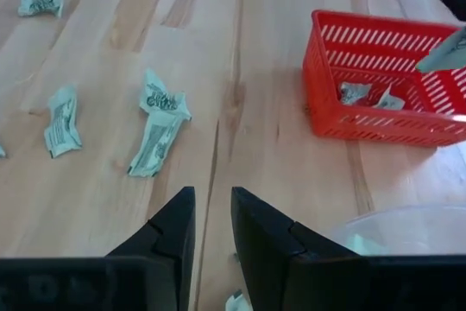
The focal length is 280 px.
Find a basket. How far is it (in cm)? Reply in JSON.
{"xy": [374, 121], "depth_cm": 21.9}
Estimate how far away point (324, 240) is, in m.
0.068
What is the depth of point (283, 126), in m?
0.257
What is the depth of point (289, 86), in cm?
28.1
